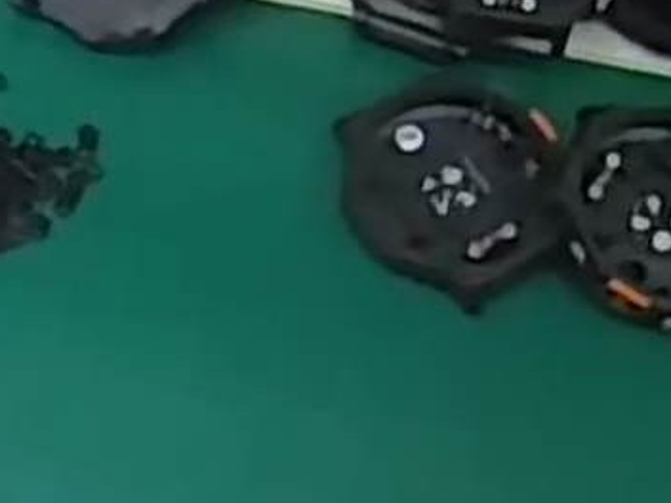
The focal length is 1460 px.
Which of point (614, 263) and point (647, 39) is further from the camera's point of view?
point (647, 39)

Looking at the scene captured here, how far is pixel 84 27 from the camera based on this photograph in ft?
1.110

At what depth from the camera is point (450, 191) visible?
1.114ft

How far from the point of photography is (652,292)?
12.68 inches

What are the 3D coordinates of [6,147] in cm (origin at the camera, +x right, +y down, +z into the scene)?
(-7.6, -2.4, 33.0)

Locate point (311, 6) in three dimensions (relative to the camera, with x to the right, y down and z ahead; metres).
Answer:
(-0.006, -0.060, 0.356)

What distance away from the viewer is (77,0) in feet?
1.115

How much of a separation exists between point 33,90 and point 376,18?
0.084 metres

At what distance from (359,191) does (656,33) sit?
8.3cm

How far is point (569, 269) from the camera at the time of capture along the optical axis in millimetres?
328

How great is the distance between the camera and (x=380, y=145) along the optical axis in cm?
34.1

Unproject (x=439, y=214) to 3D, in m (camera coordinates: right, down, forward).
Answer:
(0.023, -0.009, 0.337)

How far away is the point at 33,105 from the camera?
33.7 cm

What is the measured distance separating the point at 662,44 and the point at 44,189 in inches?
5.91

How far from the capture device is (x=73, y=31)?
341 millimetres

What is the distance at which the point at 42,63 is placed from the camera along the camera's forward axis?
34.1cm

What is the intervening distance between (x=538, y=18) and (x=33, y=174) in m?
0.122

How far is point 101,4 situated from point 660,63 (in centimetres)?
13.3

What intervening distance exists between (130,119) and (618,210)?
11.3 centimetres
